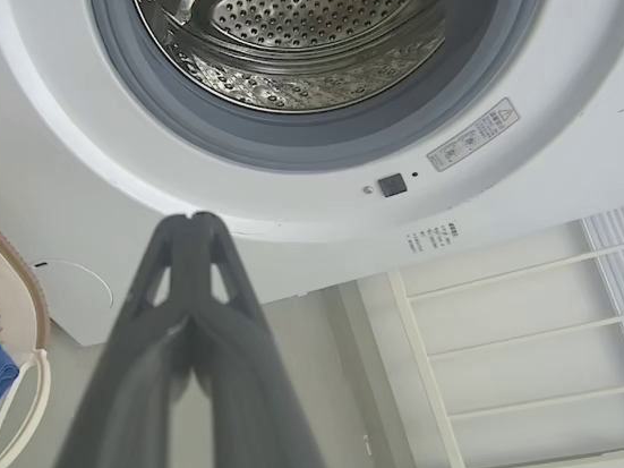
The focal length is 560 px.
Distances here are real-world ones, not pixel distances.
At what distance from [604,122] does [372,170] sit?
0.190 meters

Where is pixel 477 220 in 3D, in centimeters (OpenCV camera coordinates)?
(15.2, -1.4, 55.7)

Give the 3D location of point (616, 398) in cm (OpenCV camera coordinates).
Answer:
(93.5, 50.8, 192.5)

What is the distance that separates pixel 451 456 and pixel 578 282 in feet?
2.341

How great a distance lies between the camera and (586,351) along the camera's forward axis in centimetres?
195.3

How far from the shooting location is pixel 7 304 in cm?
50.6

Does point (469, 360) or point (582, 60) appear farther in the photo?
point (469, 360)

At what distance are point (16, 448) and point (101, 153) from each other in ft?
0.876

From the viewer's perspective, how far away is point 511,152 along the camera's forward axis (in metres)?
0.521

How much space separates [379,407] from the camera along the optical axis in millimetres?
1999

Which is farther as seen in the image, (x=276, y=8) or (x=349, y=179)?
(x=276, y=8)

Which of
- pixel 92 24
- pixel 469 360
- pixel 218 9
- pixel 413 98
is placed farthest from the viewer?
pixel 469 360

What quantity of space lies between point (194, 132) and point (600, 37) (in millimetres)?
335

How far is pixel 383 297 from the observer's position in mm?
2152

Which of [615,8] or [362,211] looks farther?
[362,211]

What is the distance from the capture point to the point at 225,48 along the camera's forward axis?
0.810 meters

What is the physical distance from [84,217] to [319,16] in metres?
0.493

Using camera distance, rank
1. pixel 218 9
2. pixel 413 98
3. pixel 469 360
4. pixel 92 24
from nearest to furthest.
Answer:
pixel 92 24
pixel 413 98
pixel 218 9
pixel 469 360

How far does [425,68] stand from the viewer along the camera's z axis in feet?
1.616

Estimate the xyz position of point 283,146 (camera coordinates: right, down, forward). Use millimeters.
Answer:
(-28, -83, 526)

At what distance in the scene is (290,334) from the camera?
1.552 metres

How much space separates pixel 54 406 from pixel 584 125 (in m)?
0.657

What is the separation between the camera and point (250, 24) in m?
0.828
